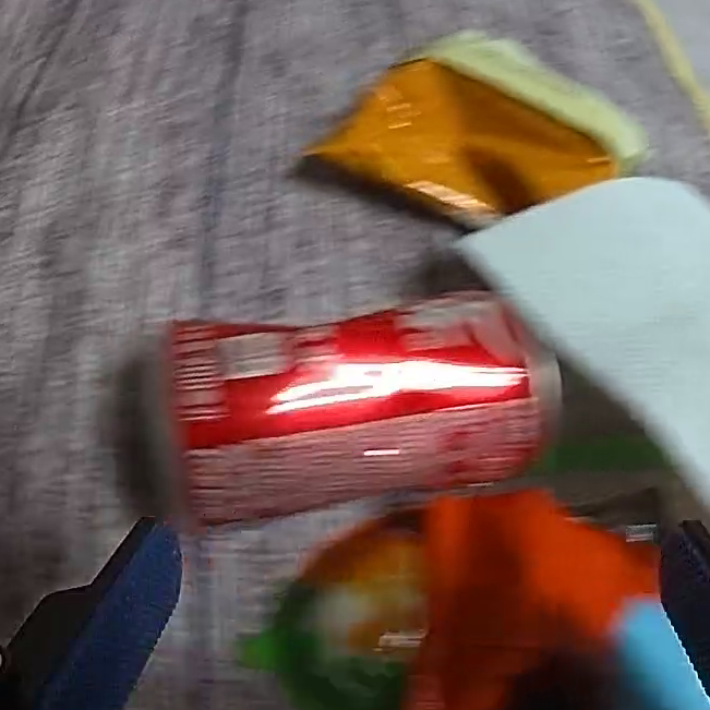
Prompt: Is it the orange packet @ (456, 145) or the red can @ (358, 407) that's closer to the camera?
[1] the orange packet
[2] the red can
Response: [2] the red can

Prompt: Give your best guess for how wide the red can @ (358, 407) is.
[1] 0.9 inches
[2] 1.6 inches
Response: [2] 1.6 inches

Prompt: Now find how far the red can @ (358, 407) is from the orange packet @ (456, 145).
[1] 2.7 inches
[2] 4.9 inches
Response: [2] 4.9 inches

